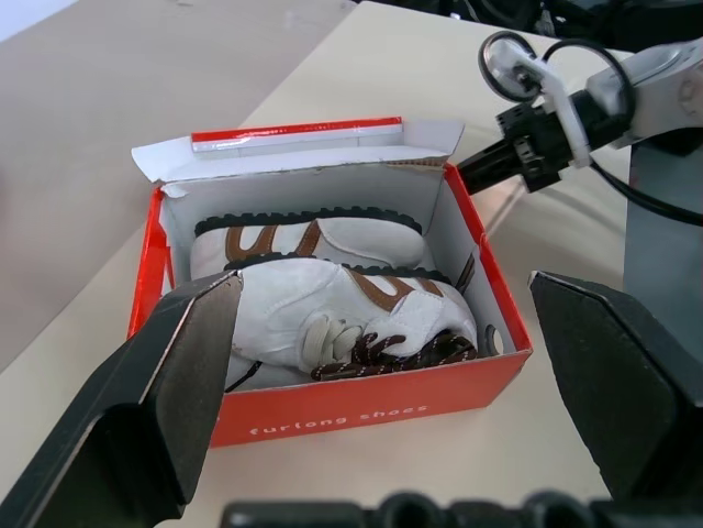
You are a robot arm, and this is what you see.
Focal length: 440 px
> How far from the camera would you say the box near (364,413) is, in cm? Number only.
25.1
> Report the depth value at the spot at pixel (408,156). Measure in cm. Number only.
29.3
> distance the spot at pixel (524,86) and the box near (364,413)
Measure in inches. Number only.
10.0
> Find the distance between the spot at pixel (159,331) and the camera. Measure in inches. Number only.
2.8
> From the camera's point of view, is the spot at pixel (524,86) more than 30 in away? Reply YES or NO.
NO
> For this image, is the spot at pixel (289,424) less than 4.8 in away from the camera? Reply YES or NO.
NO
